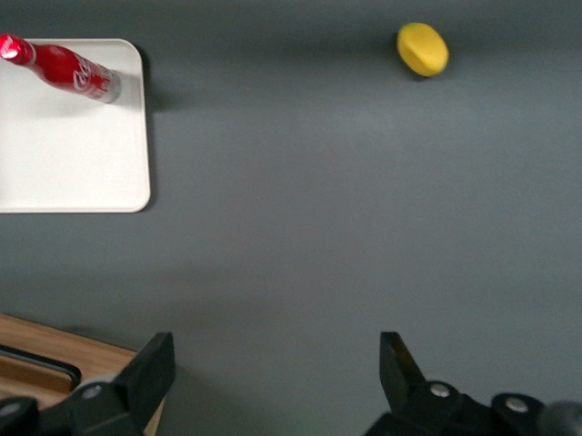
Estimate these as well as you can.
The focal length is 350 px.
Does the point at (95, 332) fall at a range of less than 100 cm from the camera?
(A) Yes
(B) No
A
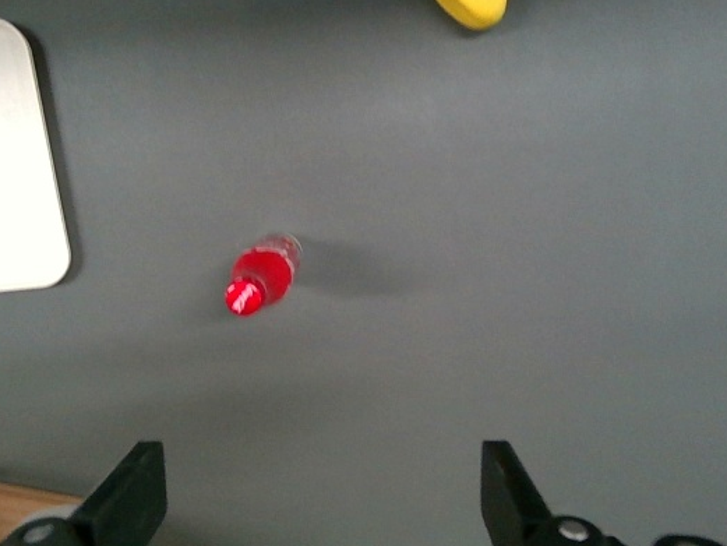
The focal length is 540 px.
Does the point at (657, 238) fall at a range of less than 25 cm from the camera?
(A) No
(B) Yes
A
